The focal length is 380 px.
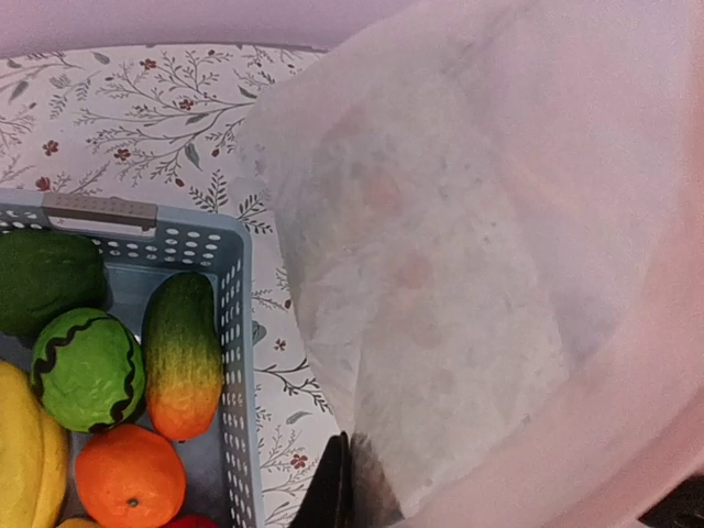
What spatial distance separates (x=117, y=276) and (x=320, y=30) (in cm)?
41.5

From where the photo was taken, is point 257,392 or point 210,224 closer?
point 210,224

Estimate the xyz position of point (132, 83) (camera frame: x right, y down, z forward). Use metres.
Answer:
(-0.227, -0.185, 0.320)

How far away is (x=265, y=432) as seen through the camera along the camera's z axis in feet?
0.91

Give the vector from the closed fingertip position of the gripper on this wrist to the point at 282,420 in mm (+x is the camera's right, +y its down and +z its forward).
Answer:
(-56, 82, 195)

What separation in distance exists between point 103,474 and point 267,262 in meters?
0.22

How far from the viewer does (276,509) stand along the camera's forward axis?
257 mm

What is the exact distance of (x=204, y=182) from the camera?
32.7 centimetres

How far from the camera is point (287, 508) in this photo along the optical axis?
10.29 inches

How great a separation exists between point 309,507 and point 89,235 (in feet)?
0.79

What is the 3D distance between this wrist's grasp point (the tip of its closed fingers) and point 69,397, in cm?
17.2

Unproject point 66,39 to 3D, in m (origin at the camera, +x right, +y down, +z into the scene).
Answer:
(-0.317, -0.247, 0.288)

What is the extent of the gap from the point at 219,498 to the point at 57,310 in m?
0.18

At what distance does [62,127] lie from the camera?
27.0 centimetres

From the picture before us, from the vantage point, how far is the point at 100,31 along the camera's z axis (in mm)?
306

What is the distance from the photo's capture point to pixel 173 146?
0.32m

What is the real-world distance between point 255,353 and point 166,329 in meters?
0.09

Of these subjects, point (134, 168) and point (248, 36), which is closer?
point (134, 168)

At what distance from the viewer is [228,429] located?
238 millimetres

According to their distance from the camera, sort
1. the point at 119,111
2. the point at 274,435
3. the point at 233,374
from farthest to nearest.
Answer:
the point at 119,111
the point at 274,435
the point at 233,374

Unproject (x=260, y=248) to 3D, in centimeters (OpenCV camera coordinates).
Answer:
(-8.0, -1.0, 33.3)

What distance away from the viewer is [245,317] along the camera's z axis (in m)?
0.22

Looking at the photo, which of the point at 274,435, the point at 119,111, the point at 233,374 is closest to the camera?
the point at 233,374

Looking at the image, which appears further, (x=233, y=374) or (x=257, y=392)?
(x=257, y=392)

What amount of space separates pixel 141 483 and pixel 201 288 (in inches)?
5.44

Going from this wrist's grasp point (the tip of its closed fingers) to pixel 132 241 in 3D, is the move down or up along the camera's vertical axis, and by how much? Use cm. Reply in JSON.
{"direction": "up", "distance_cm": 6.4}
